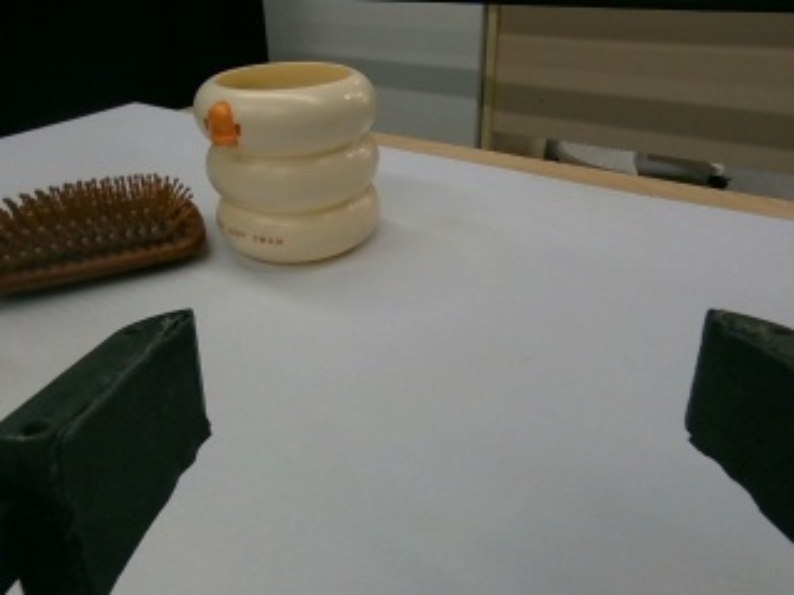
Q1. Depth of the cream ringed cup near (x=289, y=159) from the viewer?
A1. 29.0cm

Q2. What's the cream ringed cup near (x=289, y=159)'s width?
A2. 9.6cm

